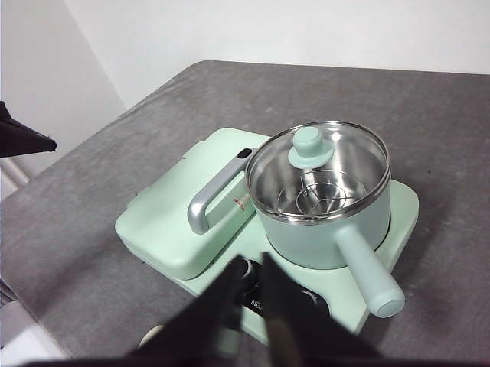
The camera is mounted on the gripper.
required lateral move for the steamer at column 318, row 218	right
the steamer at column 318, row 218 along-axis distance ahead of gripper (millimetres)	191
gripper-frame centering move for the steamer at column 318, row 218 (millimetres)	right: 64 and down: 80
